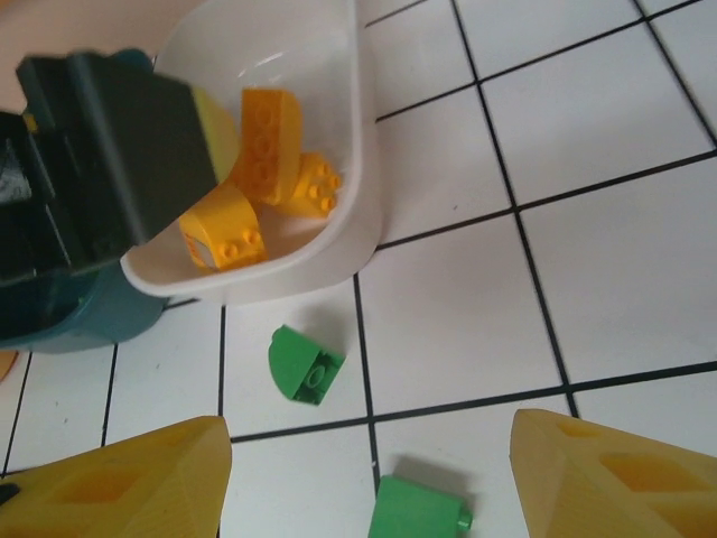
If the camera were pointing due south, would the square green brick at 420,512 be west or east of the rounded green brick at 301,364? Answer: West.
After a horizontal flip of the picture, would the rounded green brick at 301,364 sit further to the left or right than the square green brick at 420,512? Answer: Right.
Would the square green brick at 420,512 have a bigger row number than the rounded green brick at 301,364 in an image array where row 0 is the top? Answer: Yes.
